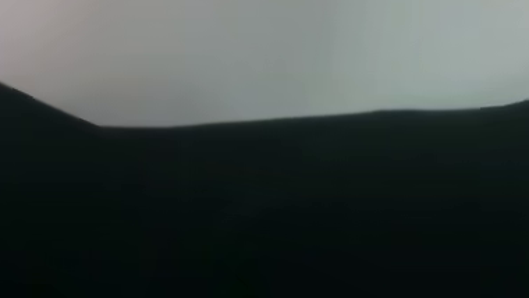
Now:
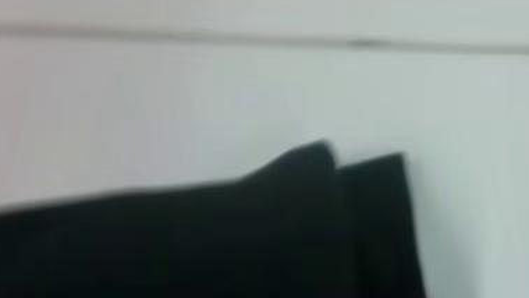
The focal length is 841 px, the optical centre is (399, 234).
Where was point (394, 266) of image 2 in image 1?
out of view
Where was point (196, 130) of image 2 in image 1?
[473, 50]
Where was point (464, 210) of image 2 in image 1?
out of view
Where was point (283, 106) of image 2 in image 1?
out of view
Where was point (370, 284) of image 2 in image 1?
out of view
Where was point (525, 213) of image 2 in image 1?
out of view
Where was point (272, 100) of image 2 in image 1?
out of view
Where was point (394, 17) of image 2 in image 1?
out of view
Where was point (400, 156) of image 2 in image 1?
out of view
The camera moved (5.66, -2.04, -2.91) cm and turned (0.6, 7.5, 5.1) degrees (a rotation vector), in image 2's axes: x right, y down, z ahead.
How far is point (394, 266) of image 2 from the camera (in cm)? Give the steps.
In image 1: out of view, so can't triangulate
Depth ≈ 28.3 cm
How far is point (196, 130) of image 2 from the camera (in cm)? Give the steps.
In image 1: (473, 50)
Lens distortion: small
With the camera's turn undone = (473, 50) rotated by (-0.6, -7.5, -5.1) degrees = (347, 59)
Disparity in x = 347 − 196 = 151 px
Pixels from centre = 347 − 399 = -52 px
Depth = (focal length × move right − pixels from centre × move ahead) ÷ disparity = (841 × 5.66 − (-52) × (-2.91)) ÷ 151 = (4760.06 − 151.32) ÷ 151 = 4608.74 ÷ 151 = 30.5 cm
